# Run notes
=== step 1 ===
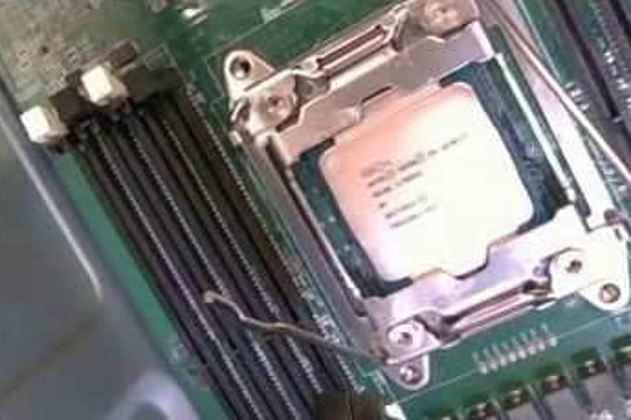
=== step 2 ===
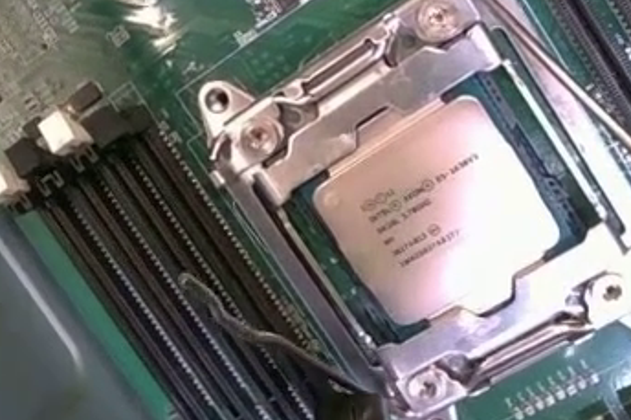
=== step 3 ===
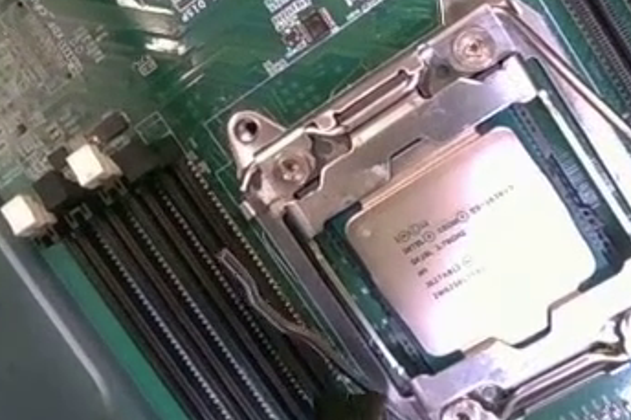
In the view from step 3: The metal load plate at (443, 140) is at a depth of 5.9 in.
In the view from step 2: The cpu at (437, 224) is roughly 1.7 in across.
